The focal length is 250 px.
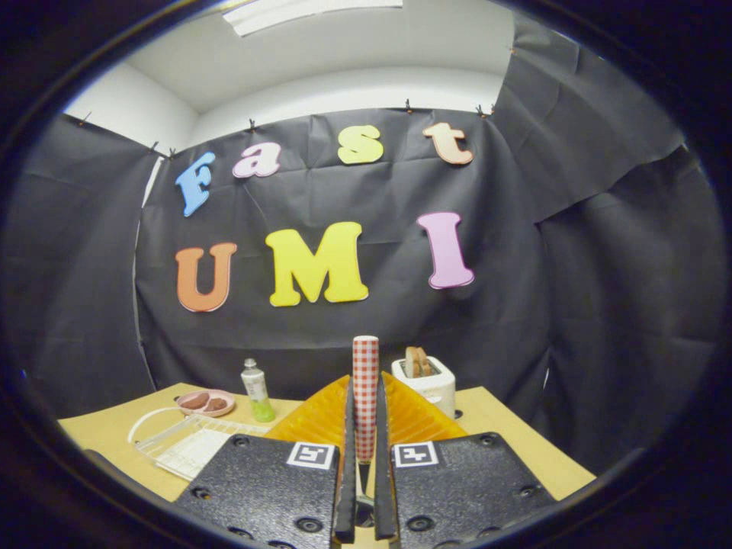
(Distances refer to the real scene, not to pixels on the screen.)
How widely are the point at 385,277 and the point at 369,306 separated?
0.117 m

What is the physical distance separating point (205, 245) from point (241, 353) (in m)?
0.489

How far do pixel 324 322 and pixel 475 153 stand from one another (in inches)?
38.53

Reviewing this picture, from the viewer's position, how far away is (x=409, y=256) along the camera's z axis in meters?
0.794

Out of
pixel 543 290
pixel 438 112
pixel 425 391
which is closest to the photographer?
pixel 425 391

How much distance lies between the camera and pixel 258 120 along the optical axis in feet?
3.051

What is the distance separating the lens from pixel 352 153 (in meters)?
0.854

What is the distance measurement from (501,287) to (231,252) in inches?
38.51

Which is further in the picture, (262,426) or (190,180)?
(190,180)

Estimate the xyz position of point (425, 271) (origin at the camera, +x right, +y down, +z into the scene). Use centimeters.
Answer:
(19.5, -1.1, 78.6)

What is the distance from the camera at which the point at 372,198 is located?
830mm

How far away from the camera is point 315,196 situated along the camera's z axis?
0.827 metres

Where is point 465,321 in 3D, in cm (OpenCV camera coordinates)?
(33.2, 17.8, 76.0)

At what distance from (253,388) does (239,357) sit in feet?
0.925

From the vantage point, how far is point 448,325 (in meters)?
0.759

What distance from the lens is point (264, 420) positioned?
0.495 metres

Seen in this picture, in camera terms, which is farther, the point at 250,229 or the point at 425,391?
the point at 250,229

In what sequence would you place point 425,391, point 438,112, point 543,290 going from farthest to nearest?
point 438,112 → point 543,290 → point 425,391

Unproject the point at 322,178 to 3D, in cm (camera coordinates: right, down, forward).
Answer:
(-16.2, -40.7, 83.8)

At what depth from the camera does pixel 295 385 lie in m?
0.722

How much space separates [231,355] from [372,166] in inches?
37.30

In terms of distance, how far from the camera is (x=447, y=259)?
2.598 ft

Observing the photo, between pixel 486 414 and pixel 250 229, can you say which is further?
pixel 250 229
